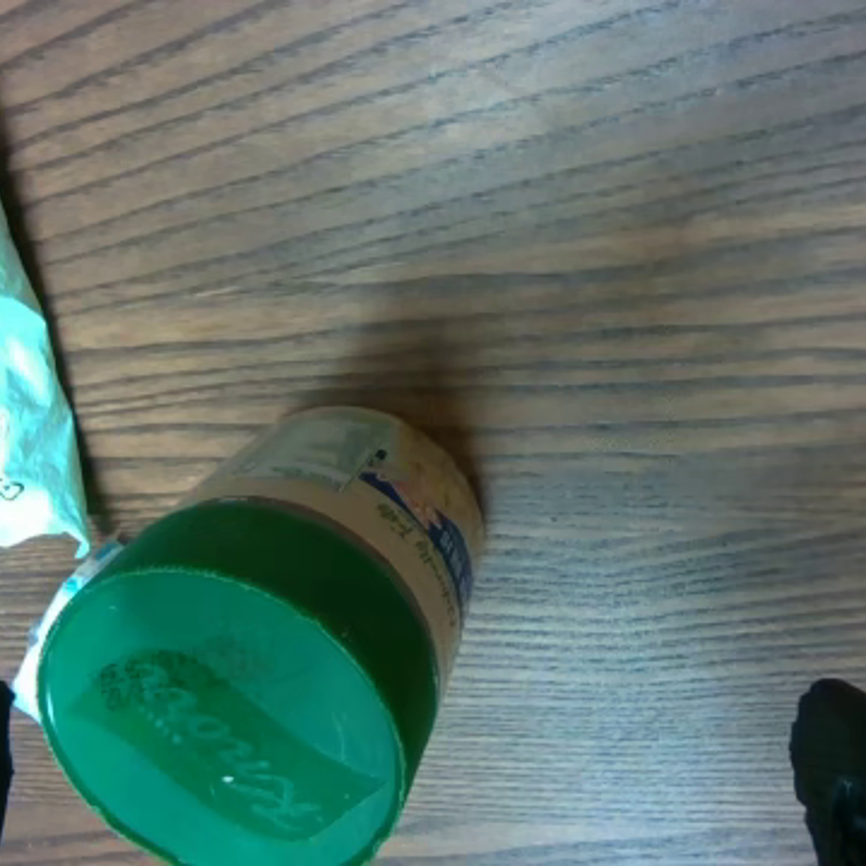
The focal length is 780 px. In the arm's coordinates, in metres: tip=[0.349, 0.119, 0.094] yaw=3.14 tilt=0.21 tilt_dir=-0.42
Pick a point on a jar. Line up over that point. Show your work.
Jar: at (244, 665)
Where the gripper would land: (504, 436)
Offset right in the image ~ -0.032 m
Offset up in the image ~ -0.011 m
Image right, in the arm's axes = (cos(yaw), sin(yaw)) = (cos(3.14), sin(3.14)) = (-1.000, 0.002)
Image up, in the arm's axes = (-sin(yaw), cos(yaw)) = (-0.002, -1.000)
Move = offset right * image right + offset up * image up = -0.032 * (-1.000, 0.002) + (-0.011) * (-0.002, -1.000) = (0.032, 0.011) m
New position = tip + move = (0.349, 0.119) + (0.032, 0.011) = (0.381, 0.130) m
Length of the move = sqrt(0.032**2 + 0.011**2) = 0.034 m
Lined up before the move (within 0.02 m)? 0.034 >= 0.02, so no
